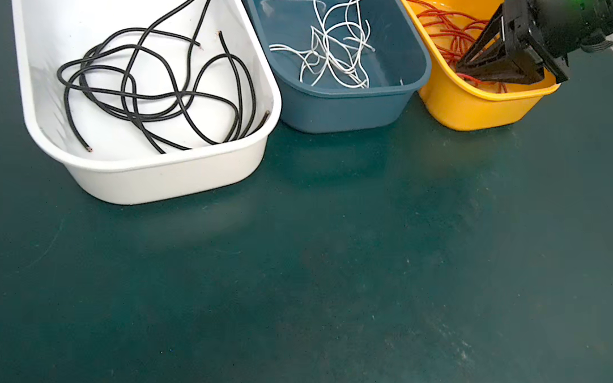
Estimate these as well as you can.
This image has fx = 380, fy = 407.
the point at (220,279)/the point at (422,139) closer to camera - The point at (220,279).
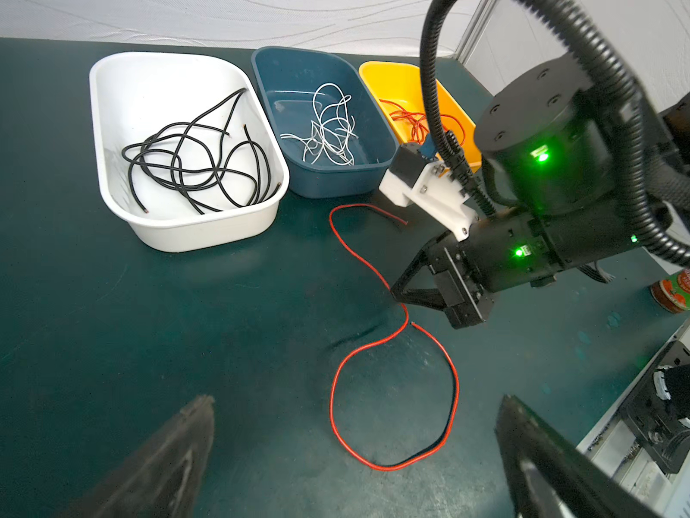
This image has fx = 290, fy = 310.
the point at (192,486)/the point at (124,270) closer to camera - The point at (192,486).
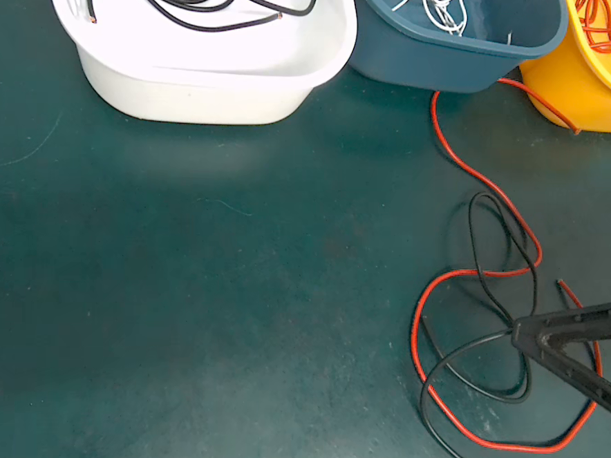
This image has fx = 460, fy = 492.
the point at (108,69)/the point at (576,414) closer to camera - The point at (108,69).
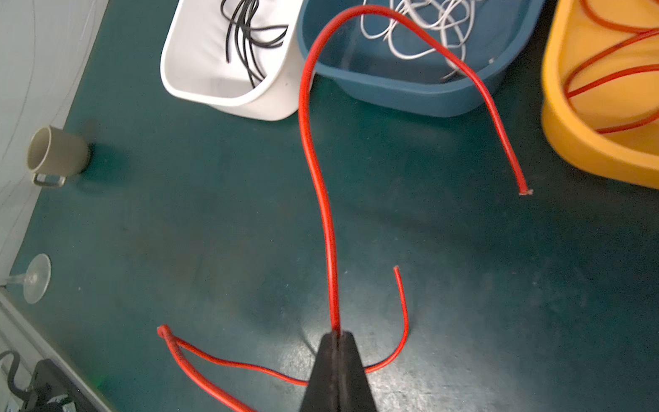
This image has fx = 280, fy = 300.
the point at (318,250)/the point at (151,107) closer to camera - The point at (318,250).
